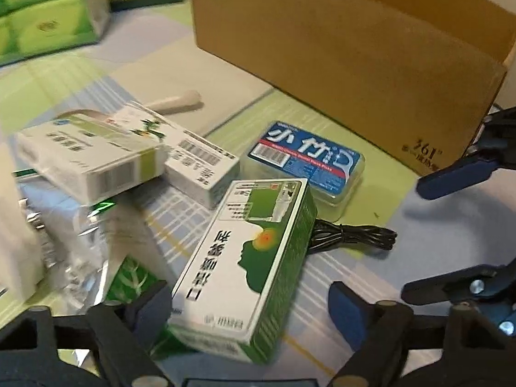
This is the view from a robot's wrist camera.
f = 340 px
If the length of the green-and-white cardboard medicine box at pixel (233,293) is found by multiplying the length of the brown cardboard box at pixel (389,47) by some factor, would a factor smaller than 1 be wrong?

No.

Suppose the brown cardboard box at pixel (389,47) and the green-and-white cardboard medicine box at pixel (233,293) traded containers that were each made to measure. Which would end up with spare room, the brown cardboard box at pixel (389,47) or the green-and-white cardboard medicine box at pixel (233,293)?

The green-and-white cardboard medicine box.

Laying a cloth over one half of the frame, right or left, which half leaves the part of the brown cardboard box at pixel (389,47) uncovered?

Left.

